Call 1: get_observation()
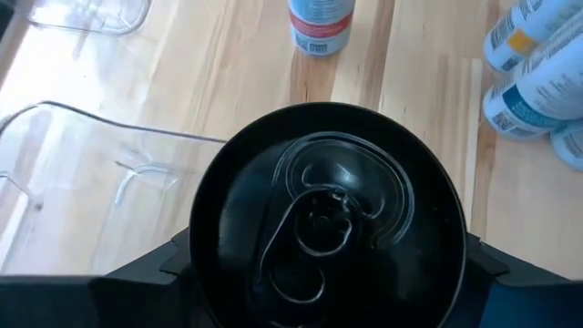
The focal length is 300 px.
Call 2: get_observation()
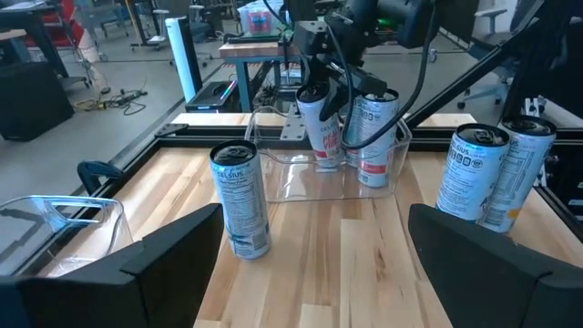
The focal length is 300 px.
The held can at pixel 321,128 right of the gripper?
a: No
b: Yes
b

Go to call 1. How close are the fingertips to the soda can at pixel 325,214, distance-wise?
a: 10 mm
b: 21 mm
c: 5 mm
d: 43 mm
d

